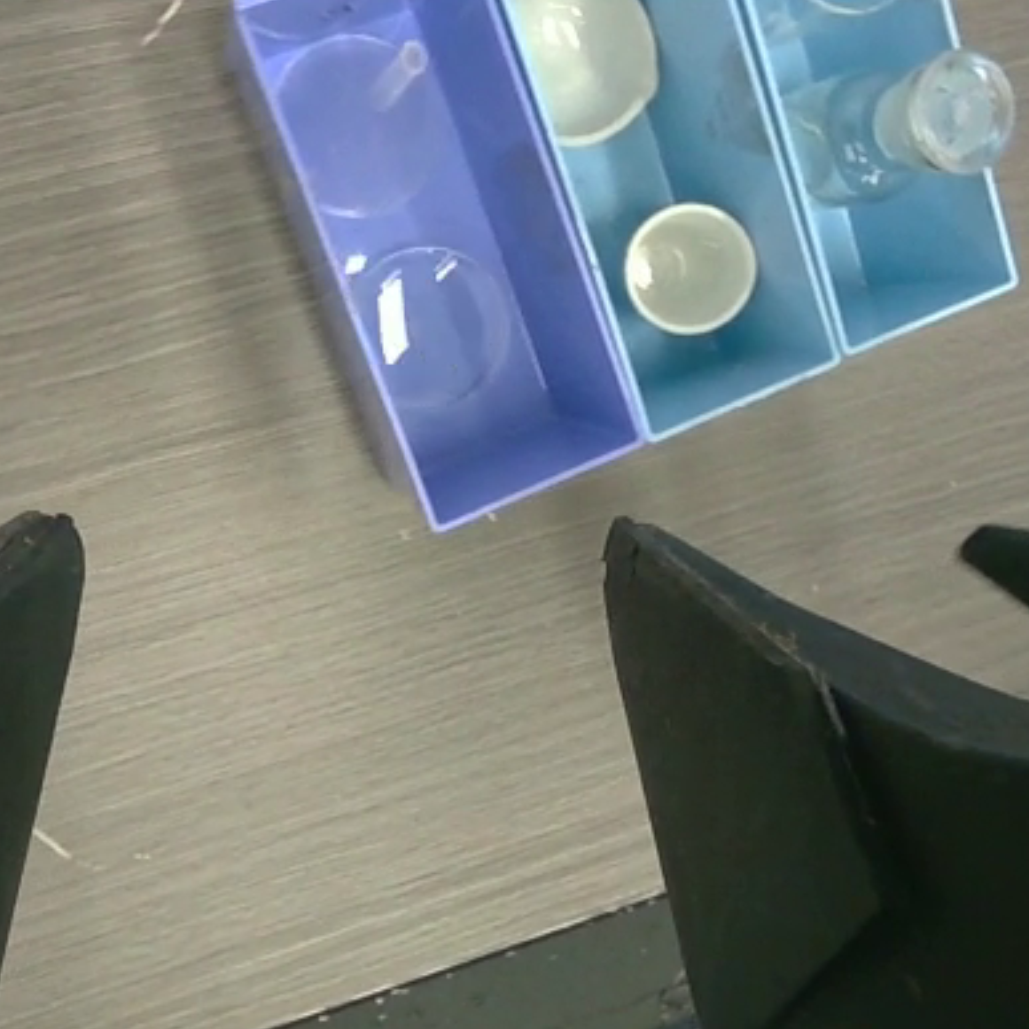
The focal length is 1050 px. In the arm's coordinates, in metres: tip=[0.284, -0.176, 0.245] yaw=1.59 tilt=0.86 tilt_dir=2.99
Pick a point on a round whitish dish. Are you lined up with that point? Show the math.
Round whitish dish: pixel (583, 22)
Where the gripper would land if lowered vertically: (220, 438)
Gap right in the image ≈ 0.125 m
Gap up in the image ≈ 0.146 m
Image right, in the arm's axes = (cos(yaw), sin(yaw)) = (cos(1.59), sin(1.59)) = (-0.019, 1.000)
Image up, in the arm's axes = (-sin(yaw), cos(yaw)) = (-1.000, -0.019)
Move = gap right × image right + gap up × image up = 0.125 × (-0.019, 1.000) + 0.146 × (-1.000, -0.019) = (-0.148, 0.122) m
Target = tip + move = (0.284, -0.176) + (-0.148, 0.122) = (0.136, -0.054) m
Length of the move = √((-0.148)² + 0.122²) = 0.192 m
Lined up (within 0.02 m)? 0.192 ≥ 0.02, so no
